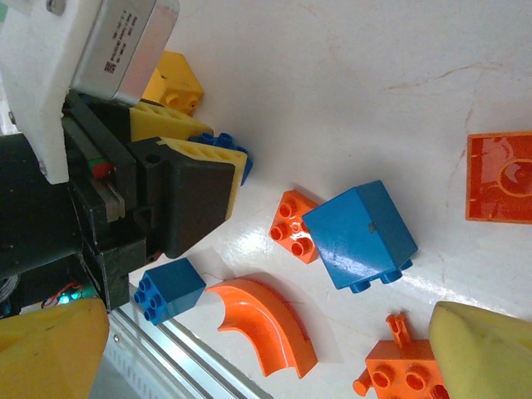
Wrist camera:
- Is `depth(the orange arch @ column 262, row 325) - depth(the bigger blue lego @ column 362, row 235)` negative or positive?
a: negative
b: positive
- b: positive
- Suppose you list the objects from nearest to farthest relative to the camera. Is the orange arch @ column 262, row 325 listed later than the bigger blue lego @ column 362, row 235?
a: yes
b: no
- a: yes
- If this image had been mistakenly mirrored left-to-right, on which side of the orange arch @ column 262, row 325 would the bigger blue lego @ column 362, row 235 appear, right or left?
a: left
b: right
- a: left
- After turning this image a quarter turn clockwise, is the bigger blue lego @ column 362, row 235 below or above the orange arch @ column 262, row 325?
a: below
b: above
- a: below
